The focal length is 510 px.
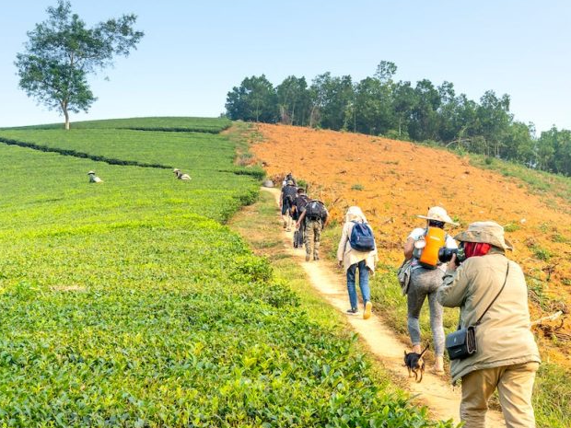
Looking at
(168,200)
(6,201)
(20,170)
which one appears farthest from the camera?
(20,170)

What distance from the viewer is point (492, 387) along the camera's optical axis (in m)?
4.73

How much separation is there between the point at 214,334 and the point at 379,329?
3740 mm

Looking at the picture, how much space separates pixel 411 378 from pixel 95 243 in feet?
36.5

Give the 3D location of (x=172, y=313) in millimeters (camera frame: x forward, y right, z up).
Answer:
(7609, -1668, -1471)

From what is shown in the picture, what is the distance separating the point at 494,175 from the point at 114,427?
50.9m

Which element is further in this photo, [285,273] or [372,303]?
[285,273]

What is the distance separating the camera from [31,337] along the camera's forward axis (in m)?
6.37

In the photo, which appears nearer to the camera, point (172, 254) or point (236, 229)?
point (172, 254)

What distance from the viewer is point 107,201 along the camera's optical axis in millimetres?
25490

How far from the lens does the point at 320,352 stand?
604 cm

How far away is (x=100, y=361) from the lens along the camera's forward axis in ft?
18.2

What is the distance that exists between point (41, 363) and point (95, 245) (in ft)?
32.9

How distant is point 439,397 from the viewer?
21.7ft

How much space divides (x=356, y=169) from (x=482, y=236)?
37.3 meters

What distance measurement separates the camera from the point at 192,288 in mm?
9519

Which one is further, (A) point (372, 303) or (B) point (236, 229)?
(B) point (236, 229)

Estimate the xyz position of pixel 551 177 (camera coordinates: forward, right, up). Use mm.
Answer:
(58030, 30295, 4201)

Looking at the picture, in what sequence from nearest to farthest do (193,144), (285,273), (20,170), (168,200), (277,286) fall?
(277,286)
(285,273)
(168,200)
(20,170)
(193,144)

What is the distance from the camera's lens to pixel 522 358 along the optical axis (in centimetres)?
450

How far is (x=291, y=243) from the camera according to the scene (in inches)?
696

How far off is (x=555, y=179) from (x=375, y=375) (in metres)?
58.8

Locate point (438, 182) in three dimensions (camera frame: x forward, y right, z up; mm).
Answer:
(38082, 11448, 2338)
